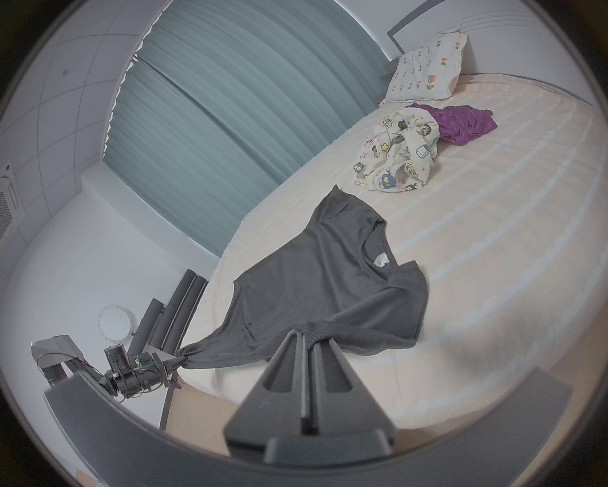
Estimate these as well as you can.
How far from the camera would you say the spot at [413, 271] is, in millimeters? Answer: 196 mm.
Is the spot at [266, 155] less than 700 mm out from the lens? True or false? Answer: False.
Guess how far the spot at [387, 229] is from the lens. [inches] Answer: 11.9 in.
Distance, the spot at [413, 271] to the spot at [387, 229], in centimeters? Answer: 12.7 cm.
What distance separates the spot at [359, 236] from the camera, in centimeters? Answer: 33.6 cm.
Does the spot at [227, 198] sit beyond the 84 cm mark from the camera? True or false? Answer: True.
